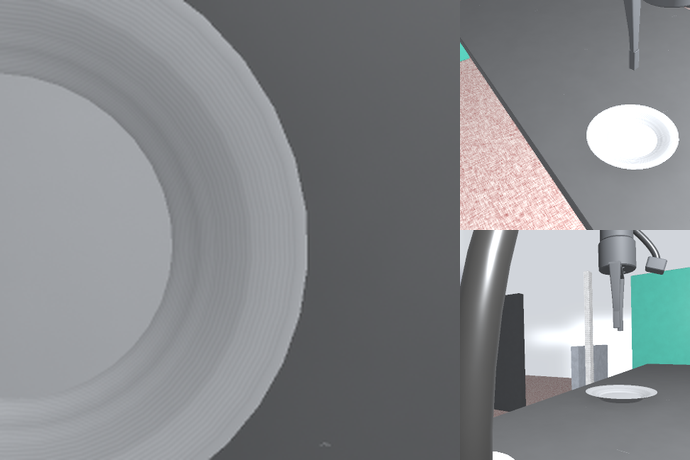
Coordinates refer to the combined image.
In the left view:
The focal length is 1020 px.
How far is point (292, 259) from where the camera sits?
267 millimetres

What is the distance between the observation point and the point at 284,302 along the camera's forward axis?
0.270 m

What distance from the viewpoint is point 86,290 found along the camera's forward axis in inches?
11.00

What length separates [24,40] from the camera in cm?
25.7

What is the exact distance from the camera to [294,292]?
0.269 meters

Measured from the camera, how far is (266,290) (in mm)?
271

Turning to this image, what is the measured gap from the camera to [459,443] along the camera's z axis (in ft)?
0.989
